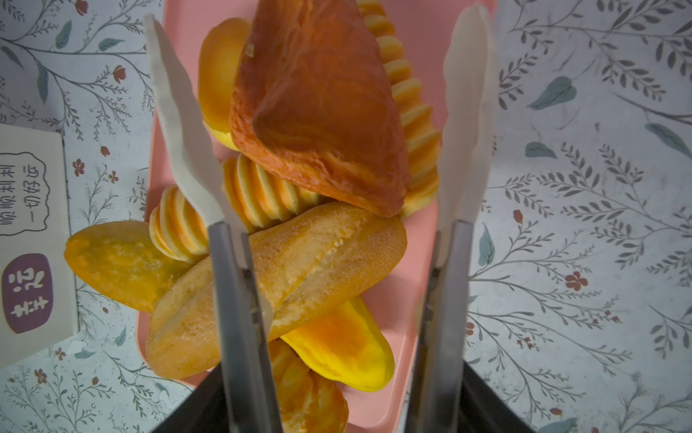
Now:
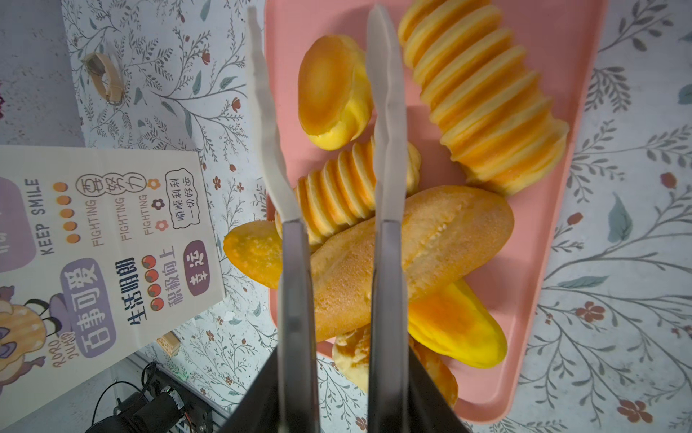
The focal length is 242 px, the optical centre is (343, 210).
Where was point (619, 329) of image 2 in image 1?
[483, 343]
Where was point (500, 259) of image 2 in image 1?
[393, 278]
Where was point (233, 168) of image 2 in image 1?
[105, 151]
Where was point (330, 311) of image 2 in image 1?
[201, 338]
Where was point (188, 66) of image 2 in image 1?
[52, 9]
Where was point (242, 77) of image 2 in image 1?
[132, 43]
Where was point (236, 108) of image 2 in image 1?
[119, 79]
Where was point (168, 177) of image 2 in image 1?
out of view
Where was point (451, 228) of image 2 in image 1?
[347, 245]
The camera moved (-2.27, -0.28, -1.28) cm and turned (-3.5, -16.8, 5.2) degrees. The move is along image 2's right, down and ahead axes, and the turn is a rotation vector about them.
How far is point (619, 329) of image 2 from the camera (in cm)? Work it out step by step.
Match in image 1: (483, 343)
Lens distortion: small, but non-square pixels can throw off triangulation
Depth by eye ≈ 17.8 cm
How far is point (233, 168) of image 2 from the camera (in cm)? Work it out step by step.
Match in image 1: (105, 151)
Lens distortion: small
Corrected for the turn = (105, 151) rotated by (3.5, 16.8, -5.2) degrees = (210, 163)
Disparity in x = 210 - 233 = -23 px
Pixels from centre = 210 - 343 = -133 px
Depth = (focal length * move right - pixels from centre * move ahead) / disparity = (242 * (-2.27) - (-133) * (-1.28)) / (-23) = (-549.34 - 170.24) / (-23) = -719.58 / (-23) = 31.3 cm
